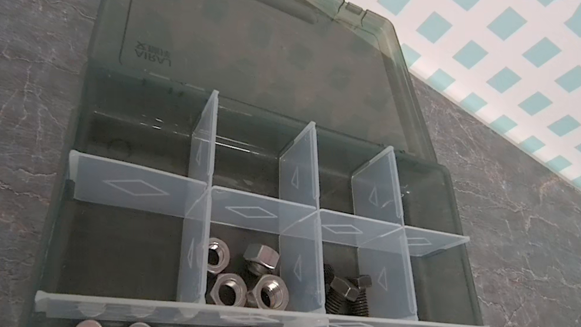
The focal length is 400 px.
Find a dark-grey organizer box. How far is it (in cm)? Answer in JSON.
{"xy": [219, 38], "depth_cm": 34.1}
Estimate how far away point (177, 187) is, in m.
0.23
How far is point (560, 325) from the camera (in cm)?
42.6
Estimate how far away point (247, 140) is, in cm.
30.5
